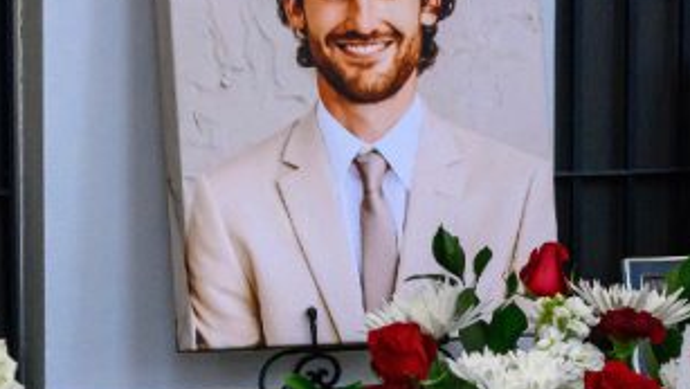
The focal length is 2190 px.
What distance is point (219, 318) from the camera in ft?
11.0

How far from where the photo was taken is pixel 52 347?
341 centimetres

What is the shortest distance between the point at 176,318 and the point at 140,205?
0.19m

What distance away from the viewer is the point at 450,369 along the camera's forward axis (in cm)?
262

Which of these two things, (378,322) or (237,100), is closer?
(378,322)

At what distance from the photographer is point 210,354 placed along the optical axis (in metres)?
3.50

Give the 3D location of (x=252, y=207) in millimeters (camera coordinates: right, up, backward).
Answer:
(-143, -21, -3400)

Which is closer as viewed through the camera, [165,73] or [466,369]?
[466,369]

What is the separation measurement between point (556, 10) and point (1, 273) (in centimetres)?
105

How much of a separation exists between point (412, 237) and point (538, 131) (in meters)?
0.29

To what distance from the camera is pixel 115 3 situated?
342 cm

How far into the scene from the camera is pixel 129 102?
344cm

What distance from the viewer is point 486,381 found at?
253 cm

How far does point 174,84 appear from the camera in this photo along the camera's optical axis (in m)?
3.37

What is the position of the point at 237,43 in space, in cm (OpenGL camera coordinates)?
(-17, 23, -341)

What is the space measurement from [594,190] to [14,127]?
3.33 ft

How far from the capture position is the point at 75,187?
3418 mm

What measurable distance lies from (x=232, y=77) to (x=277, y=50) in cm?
9

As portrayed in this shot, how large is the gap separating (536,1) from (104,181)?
760 millimetres

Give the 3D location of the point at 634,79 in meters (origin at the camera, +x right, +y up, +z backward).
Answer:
(0.50, 0.20, -3.80)

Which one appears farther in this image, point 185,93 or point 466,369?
point 185,93
